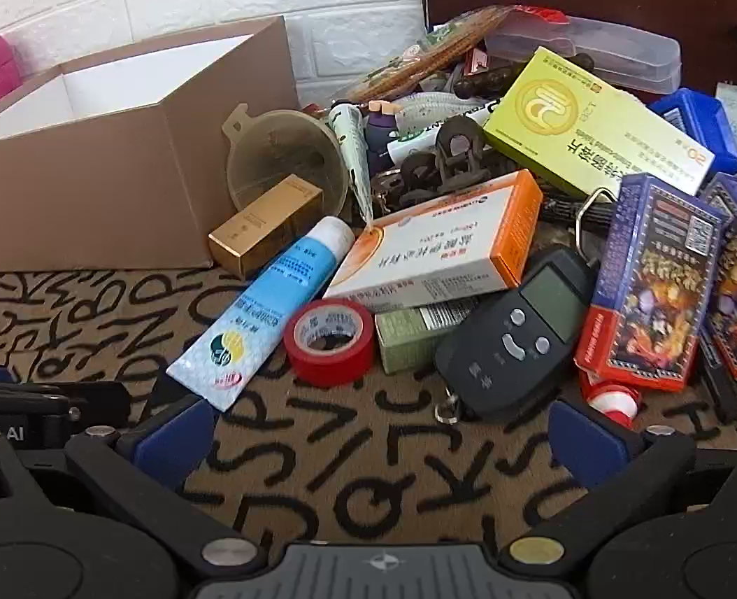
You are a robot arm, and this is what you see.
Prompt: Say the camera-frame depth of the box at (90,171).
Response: 11.7in

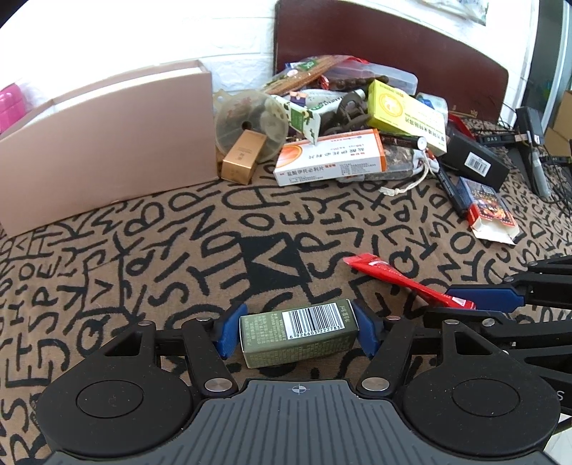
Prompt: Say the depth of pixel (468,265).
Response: 8.4in

